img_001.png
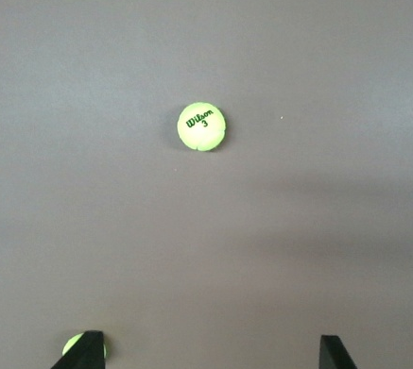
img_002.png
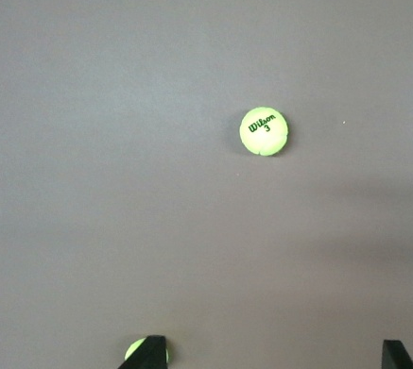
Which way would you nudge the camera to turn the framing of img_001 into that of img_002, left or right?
left
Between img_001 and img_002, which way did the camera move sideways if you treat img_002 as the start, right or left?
right
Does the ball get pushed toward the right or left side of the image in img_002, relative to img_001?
right
